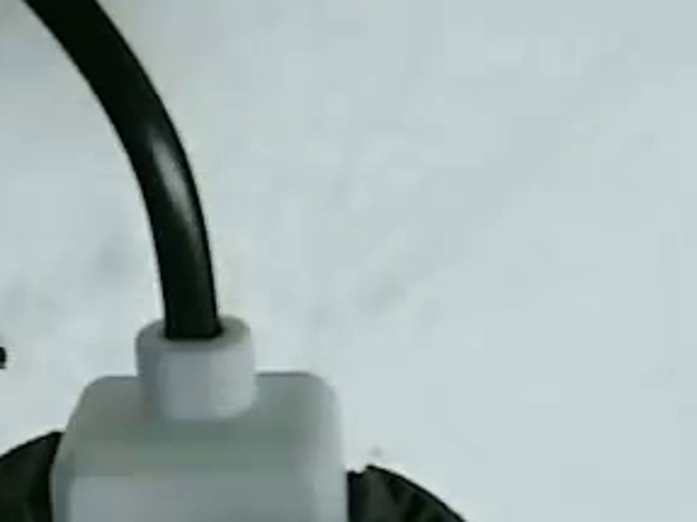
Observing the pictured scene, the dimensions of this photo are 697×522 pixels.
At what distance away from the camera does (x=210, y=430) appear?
0.119 metres

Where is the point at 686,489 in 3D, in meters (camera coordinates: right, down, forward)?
(0.082, 0.056, 0.274)

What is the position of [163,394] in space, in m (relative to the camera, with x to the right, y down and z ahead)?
(-0.021, 0.015, 0.120)

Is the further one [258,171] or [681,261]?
[681,261]

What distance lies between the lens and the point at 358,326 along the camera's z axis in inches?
9.27

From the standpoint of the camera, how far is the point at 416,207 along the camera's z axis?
23.2cm

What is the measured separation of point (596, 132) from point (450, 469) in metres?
0.081

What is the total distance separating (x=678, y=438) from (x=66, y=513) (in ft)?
0.625

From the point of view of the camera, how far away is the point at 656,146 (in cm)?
24.5

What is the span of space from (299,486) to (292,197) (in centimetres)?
11.5

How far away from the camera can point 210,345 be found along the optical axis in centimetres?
12.0

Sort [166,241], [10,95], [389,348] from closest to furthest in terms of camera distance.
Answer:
[166,241], [10,95], [389,348]

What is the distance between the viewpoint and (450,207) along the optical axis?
23.4 cm

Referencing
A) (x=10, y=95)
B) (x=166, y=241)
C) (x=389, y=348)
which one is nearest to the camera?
(x=166, y=241)

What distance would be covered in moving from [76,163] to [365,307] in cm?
6.8

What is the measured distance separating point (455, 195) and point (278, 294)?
0.139 feet

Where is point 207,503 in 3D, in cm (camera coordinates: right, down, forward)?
(-1.5, 2.6, 11.4)

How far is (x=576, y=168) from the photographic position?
24.1 cm

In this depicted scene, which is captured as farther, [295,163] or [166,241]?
[295,163]

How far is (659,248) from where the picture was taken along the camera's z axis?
0.253m

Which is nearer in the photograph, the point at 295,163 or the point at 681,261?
the point at 295,163

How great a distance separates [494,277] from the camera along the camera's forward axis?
24.2 cm

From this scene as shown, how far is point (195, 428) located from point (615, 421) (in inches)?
6.50
